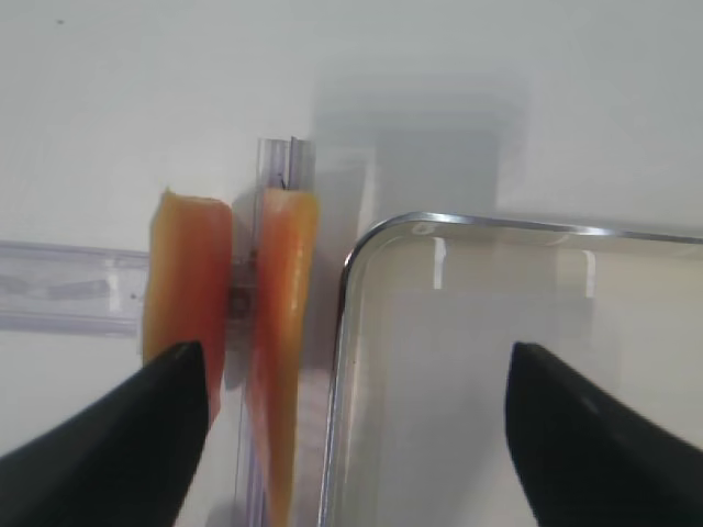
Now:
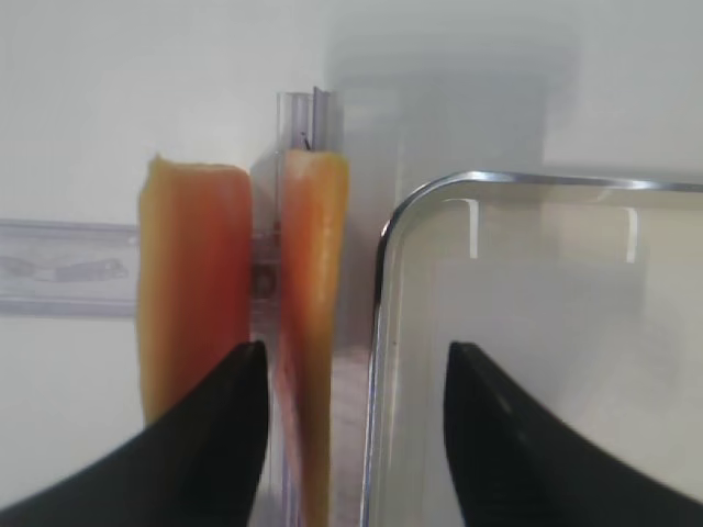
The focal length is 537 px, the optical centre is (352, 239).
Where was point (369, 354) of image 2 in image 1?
[330, 374]
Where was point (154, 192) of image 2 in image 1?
[164, 220]
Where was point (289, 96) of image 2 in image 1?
[269, 141]
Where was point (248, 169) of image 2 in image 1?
[230, 203]
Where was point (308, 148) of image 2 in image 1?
[283, 187]
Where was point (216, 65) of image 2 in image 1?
[206, 113]
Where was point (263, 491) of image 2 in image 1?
[229, 499]
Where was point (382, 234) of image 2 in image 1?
[345, 263]
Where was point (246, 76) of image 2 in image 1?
[232, 123]
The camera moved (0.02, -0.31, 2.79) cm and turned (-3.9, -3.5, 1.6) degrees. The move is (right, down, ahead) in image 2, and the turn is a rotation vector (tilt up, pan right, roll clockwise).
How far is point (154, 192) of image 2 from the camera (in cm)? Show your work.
In image 1: (164, 220)
Lens distortion: small
Corrected for the turn = (164, 220) rotated by (3.9, 3.5, -1.6) degrees = (198, 189)
Shift in x = 198 - 154 = 44 px
Pixels from centre = 198 - 352 = -154 px
Depth = (focal length * move right - pixels from centre * move ahead) / shift = (537 * 0.02 - (-154) * 2.79) / 44 = (10.74 - (-429.66)) / 44 = 440.4 / 44 = 10.0 cm
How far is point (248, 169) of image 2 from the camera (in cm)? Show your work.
In image 1: (230, 203)
Lens distortion: small
Corrected for the turn = (230, 203) rotated by (3.9, 3.5, -1.6) degrees = (262, 170)
Shift in x = 262 - 248 = 14 px
Pixels from centre = 262 - 352 = -90 px
Depth = (focal length * move right - pixels from centre * move ahead) / shift = (537 * 0.02 - (-90) * 2.79) / 14 = (10.74 - (-251.1)) / 14 = 261.84 / 14 = 18.7 cm
